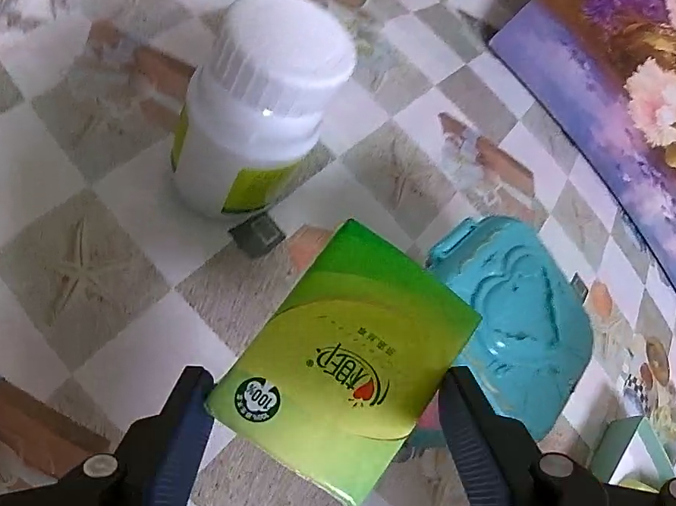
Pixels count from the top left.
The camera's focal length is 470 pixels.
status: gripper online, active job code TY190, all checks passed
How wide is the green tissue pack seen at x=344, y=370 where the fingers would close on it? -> Close to 4.5 cm.
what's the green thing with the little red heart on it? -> a pack of tissues
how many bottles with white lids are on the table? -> there is one bottle with a white lid.
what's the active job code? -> the active job code is TY190.
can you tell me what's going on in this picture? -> a gripper is around a green tissue pack on a checkered, beach-themed tablecloth, with a white bottle, a teal case and part of a floral picture nearby.
